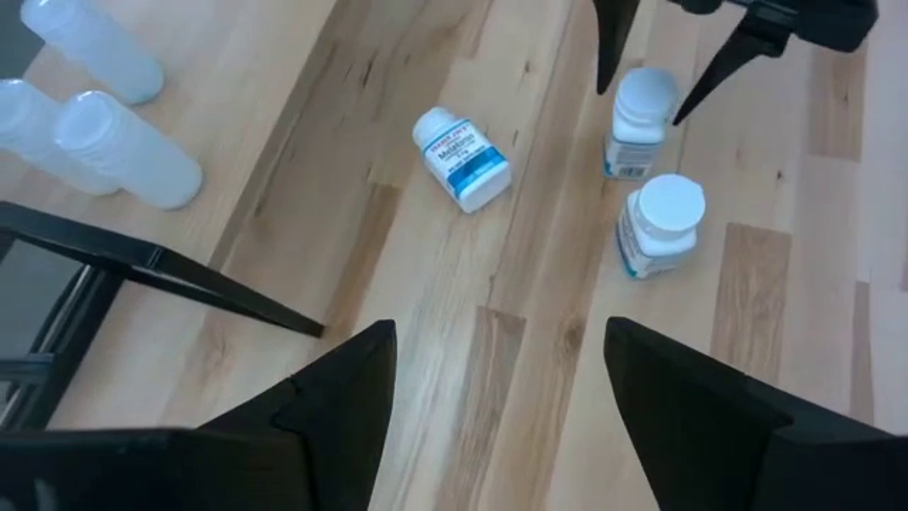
**Question:** To pass between the white cap at [647, 90] and the small pale-capped medicine bottle at [464, 162] without going around either, which side of the white cap at [647, 90] should the fingers skim past, right or left?
(1) right
(2) left
**Answer:** (2) left

**Question:** To crop this photo so the white cap at [647, 90] stays in but the small pale-capped medicine bottle at [464, 162] is cut off, which side should I trim from, left or right?
(1) right
(2) left
**Answer:** (2) left

